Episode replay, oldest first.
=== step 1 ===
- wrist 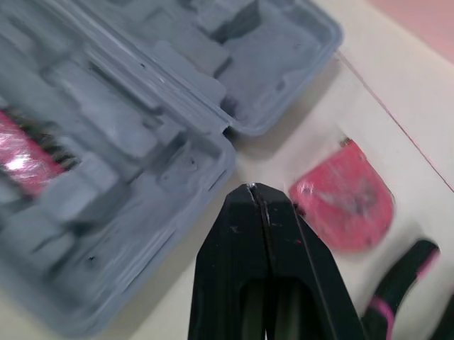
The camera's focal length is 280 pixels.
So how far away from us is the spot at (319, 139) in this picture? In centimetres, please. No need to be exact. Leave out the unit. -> 20
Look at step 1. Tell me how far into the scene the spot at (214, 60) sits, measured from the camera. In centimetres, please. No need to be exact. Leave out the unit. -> 19
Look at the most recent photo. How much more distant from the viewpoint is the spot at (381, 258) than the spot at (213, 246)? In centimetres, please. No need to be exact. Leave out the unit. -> 11
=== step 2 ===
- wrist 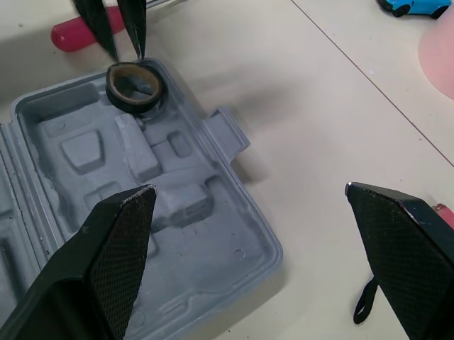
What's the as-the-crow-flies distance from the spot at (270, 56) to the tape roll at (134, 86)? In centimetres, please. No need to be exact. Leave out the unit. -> 14
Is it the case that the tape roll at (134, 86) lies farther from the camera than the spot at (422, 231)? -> yes
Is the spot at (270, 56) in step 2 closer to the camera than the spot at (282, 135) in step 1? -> no
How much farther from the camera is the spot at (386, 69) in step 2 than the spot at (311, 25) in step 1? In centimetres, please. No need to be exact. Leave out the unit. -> 9
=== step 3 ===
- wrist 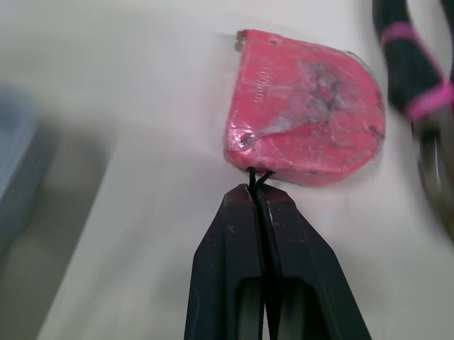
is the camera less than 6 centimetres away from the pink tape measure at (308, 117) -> no
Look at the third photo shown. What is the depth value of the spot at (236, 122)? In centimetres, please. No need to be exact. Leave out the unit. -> 10
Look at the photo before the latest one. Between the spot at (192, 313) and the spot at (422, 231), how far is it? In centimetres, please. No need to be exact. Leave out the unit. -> 13
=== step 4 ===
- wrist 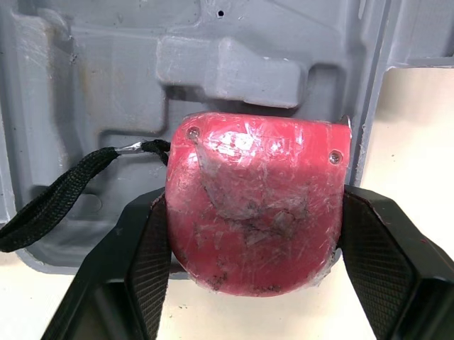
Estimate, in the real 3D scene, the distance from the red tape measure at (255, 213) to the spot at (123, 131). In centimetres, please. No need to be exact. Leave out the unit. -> 6
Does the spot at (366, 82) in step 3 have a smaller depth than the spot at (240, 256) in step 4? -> no
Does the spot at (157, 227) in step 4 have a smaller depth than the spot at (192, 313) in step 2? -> yes
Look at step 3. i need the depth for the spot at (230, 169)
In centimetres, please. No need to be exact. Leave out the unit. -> 10
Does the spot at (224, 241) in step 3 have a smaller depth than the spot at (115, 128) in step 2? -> yes
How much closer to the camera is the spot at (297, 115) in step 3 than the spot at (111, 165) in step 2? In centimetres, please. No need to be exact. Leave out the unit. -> 11
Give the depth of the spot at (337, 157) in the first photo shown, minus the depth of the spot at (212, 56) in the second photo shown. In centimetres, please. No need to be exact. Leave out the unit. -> -10
